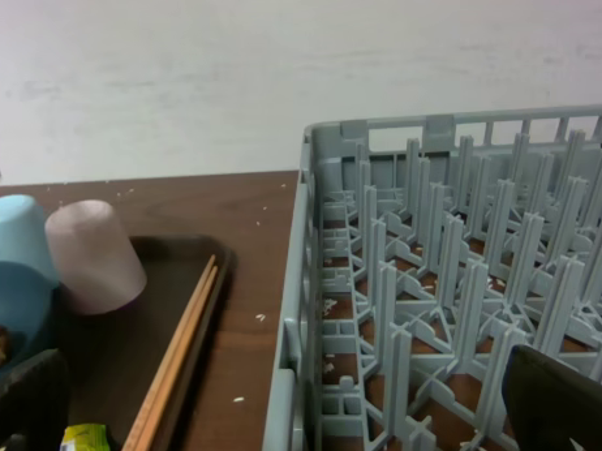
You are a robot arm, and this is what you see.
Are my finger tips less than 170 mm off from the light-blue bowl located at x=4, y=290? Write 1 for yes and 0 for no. 0
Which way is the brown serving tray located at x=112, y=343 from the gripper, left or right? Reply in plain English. Left, judging by the image.
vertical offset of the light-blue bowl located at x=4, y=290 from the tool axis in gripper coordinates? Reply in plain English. The gripper's vertical error to the light-blue bowl located at x=4, y=290, expressed in its own frame, is 127 mm down.
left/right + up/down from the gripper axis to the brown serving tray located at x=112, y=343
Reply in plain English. Move the gripper 145 mm to the left and 154 mm down.
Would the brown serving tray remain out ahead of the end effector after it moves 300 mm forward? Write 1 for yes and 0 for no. 0
